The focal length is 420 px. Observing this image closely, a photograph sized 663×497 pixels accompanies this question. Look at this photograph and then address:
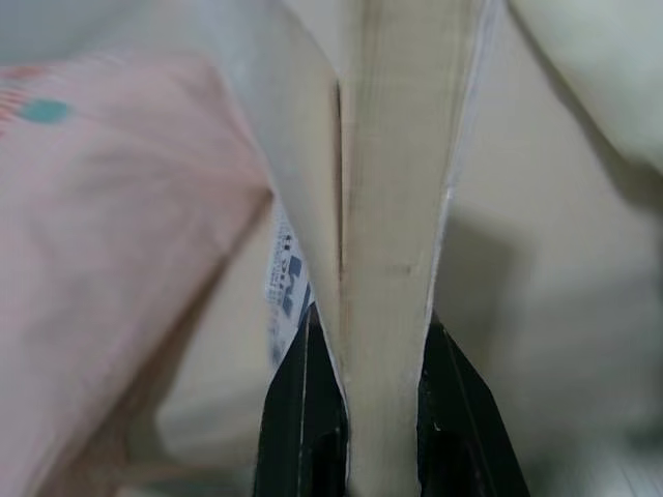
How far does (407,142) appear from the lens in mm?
65

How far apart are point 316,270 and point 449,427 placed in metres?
0.03

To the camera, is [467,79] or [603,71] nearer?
[467,79]

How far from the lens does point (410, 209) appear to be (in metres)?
0.07

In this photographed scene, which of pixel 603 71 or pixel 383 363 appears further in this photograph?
pixel 603 71

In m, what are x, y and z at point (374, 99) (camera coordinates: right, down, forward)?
(0.007, -0.022, 0.064)

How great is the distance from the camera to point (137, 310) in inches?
10.44

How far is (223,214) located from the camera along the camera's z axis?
29.4 centimetres

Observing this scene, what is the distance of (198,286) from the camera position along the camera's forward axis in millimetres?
295

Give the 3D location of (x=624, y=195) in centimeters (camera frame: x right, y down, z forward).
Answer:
(16.1, -2.7, 22.8)

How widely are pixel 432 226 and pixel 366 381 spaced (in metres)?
0.03

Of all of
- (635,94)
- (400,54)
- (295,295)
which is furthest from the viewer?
(635,94)

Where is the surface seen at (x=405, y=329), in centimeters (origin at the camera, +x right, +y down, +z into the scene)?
(1.2, 1.4, 6.9)

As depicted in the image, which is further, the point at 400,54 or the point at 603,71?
the point at 603,71

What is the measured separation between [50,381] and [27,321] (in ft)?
0.12

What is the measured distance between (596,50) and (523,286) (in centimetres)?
14.9

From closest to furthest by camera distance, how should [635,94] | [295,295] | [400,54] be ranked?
[400,54] → [295,295] → [635,94]

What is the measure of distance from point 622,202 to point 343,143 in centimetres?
22.5

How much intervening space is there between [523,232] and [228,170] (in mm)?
199

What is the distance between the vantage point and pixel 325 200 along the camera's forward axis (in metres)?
0.07

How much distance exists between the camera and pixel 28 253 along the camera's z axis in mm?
241

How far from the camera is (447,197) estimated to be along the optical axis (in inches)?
2.64

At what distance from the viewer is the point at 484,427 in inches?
2.58
